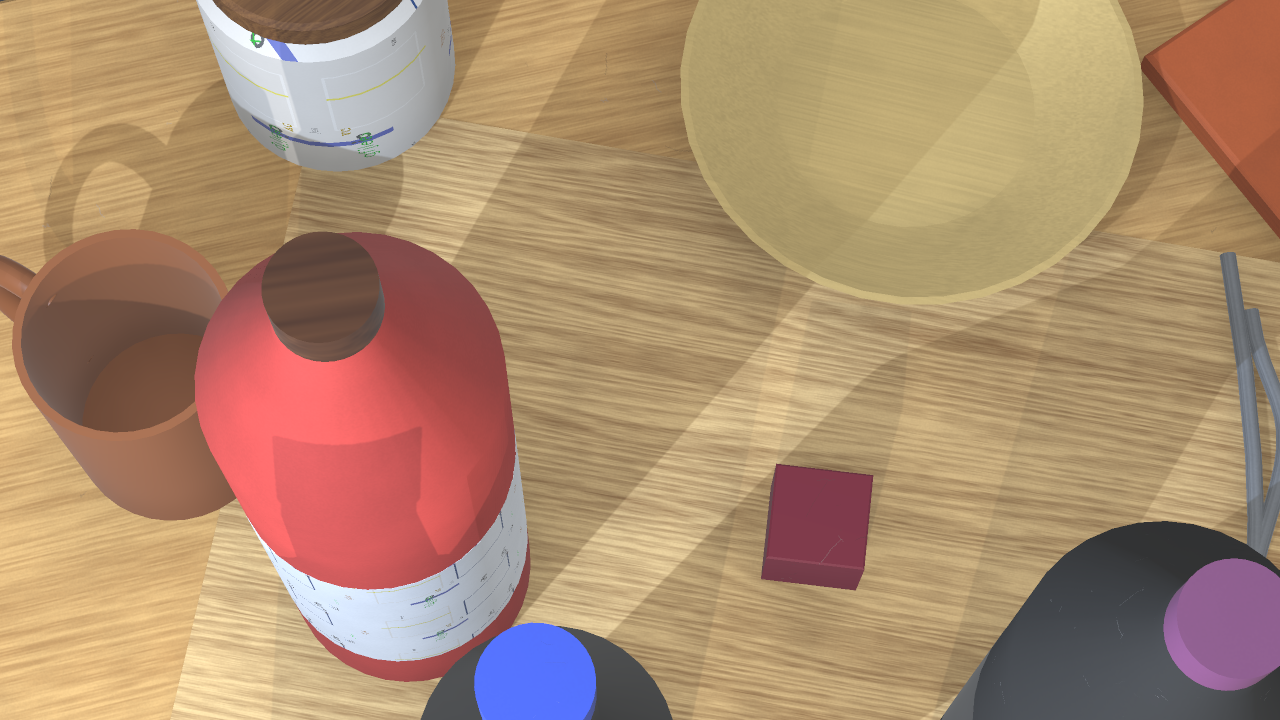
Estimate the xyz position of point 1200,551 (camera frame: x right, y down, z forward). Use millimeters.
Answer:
(149, 51, 687)

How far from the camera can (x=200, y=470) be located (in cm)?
90.6

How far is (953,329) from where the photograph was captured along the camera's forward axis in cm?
98.0

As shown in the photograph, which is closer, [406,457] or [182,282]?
[406,457]

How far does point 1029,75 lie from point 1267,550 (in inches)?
8.11

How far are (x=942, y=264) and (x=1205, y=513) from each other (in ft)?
0.442

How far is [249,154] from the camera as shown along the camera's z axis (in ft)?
3.279

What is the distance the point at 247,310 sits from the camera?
700mm

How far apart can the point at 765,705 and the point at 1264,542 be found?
7.64 inches

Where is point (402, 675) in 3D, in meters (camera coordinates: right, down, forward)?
(-0.085, 0.113, 0.925)

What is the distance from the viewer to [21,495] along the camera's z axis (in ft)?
3.141

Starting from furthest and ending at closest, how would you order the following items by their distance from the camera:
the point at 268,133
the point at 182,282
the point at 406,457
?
the point at 268,133 → the point at 182,282 → the point at 406,457

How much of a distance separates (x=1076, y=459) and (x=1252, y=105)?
156 millimetres

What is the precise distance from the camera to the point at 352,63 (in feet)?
2.954

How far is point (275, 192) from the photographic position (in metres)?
0.995

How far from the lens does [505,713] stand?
632 mm

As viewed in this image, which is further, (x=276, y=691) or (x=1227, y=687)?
(x=276, y=691)

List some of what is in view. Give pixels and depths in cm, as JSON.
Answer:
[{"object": "plate", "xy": [913, 135], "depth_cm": 100.0}]
